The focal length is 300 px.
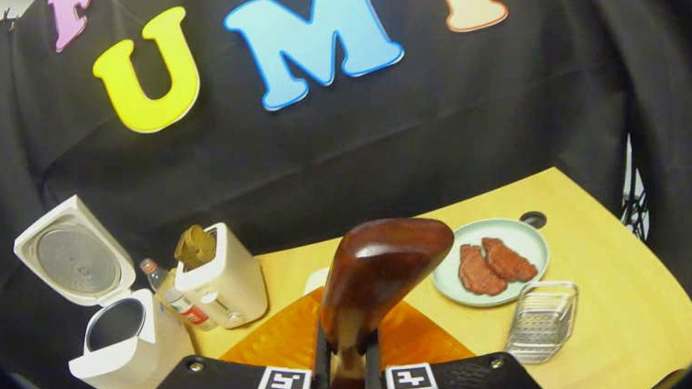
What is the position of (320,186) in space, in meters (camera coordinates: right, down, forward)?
(-0.064, -0.021, 0.734)

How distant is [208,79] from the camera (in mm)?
593

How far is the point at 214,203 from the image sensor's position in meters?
0.745

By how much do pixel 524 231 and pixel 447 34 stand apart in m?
0.507

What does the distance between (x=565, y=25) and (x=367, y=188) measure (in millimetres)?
736

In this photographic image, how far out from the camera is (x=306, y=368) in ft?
0.266

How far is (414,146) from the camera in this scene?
0.685 meters

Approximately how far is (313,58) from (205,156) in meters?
0.381

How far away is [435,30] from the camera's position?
55.0 cm

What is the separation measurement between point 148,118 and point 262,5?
0.428 metres

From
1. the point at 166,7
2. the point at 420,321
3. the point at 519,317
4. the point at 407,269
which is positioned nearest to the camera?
the point at 407,269

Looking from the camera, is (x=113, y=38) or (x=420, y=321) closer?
(x=420, y=321)

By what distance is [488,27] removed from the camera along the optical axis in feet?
1.739

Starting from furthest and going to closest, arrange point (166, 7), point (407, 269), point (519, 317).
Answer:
point (166, 7) > point (519, 317) > point (407, 269)

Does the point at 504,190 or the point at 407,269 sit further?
the point at 504,190

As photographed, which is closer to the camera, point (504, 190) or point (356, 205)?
point (504, 190)

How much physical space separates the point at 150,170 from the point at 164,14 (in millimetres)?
474

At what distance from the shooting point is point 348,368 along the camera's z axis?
0.324ft

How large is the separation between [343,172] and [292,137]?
0.155 m

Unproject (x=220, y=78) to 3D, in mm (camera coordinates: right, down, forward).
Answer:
(-295, -300, 595)

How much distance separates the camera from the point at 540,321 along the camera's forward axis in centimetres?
30.0

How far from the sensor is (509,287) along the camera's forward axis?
0.394 meters

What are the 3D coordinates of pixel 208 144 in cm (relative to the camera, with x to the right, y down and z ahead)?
(-34.3, -13.4, 66.9)
